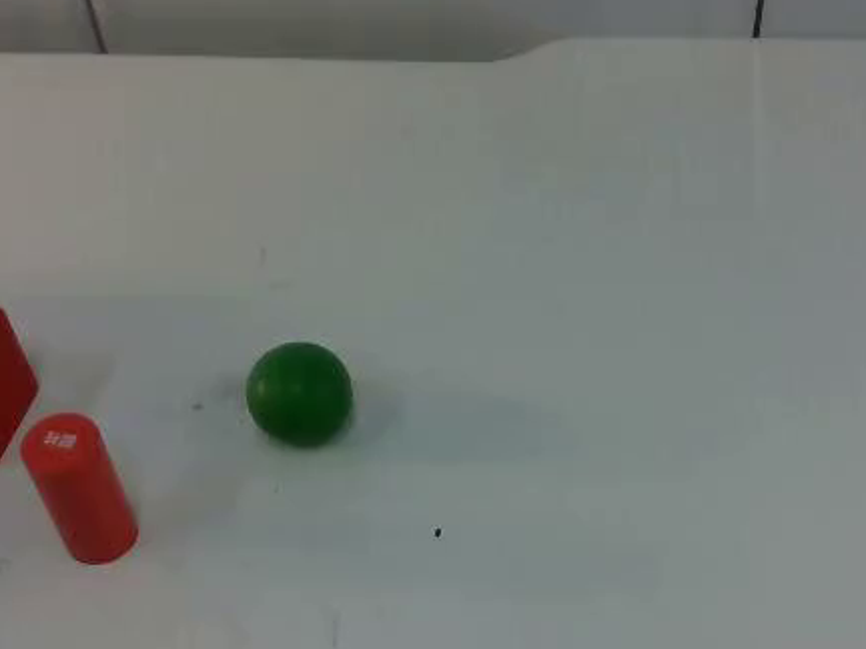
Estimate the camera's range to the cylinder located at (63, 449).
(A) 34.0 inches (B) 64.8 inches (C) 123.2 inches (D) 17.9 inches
D

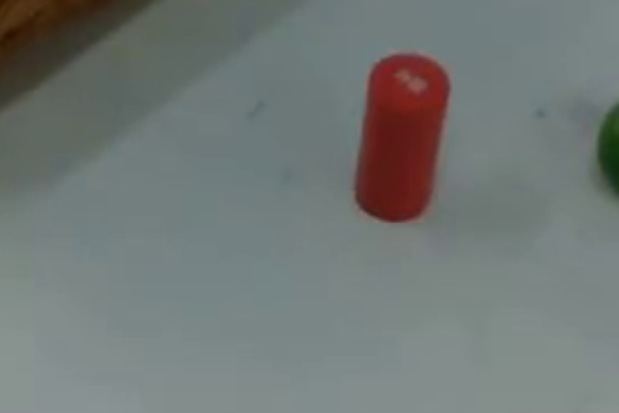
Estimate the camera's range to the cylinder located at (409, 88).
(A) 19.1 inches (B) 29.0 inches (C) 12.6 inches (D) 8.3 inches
A

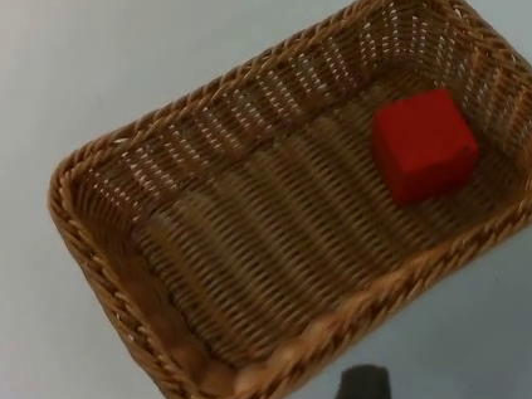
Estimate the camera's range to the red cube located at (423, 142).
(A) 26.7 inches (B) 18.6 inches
B

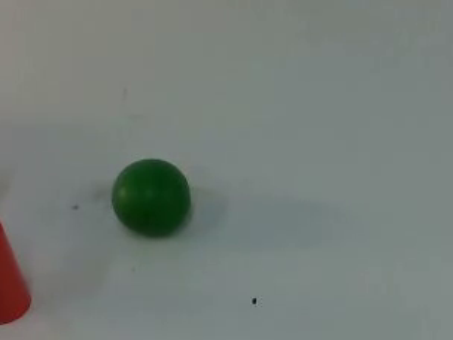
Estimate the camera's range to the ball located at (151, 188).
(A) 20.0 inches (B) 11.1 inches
A

